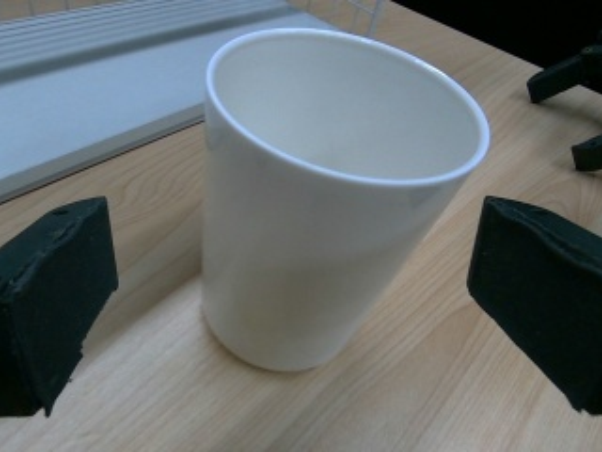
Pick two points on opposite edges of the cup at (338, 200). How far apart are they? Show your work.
Physical size ≈ 6.4 cm
Opposite edges: (205, 198), (448, 202)
Apparent size = √((448 − 205)² + (202 − 198)²) = 243 px
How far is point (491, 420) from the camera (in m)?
0.157
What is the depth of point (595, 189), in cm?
28.4
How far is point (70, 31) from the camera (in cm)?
29.1
